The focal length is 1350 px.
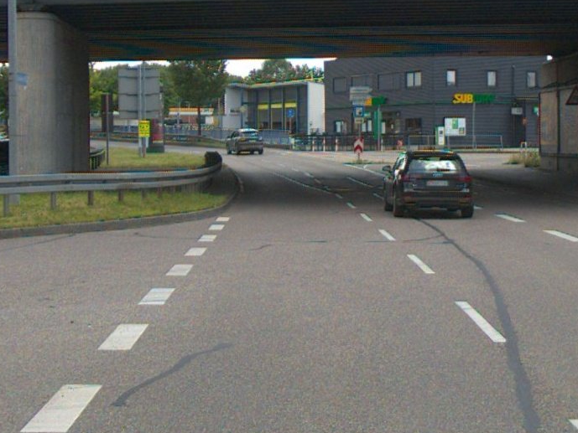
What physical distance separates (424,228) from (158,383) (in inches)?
721

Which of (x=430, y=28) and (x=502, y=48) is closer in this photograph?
(x=430, y=28)

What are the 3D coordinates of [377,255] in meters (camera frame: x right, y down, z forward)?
(1.30, 0.54, 19.92)

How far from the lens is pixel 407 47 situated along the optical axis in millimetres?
54470

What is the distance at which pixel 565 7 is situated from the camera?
1544 inches

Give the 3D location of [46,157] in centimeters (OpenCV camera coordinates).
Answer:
(-656, -152, 3684)

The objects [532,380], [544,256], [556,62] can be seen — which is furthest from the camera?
[556,62]

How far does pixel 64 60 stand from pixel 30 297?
2540 centimetres

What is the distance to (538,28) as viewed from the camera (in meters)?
45.7

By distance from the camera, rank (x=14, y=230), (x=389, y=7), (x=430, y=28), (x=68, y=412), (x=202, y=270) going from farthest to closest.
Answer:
1. (x=430, y=28)
2. (x=389, y=7)
3. (x=14, y=230)
4. (x=202, y=270)
5. (x=68, y=412)

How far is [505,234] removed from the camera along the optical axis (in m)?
25.3

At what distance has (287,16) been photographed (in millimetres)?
40473

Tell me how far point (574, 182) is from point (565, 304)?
35.5 m

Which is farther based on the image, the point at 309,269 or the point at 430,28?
the point at 430,28

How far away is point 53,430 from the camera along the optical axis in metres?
7.57

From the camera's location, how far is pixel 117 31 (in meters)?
46.7

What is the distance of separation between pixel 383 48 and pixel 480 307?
42126mm

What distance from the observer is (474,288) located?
1527 centimetres

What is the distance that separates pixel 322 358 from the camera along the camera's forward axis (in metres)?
10.1

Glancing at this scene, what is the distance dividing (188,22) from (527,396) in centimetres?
3510

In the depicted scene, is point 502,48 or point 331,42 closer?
point 331,42

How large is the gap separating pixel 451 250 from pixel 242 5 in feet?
58.9

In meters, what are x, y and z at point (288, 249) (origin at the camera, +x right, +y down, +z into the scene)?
(-0.01, 0.48, 21.21)
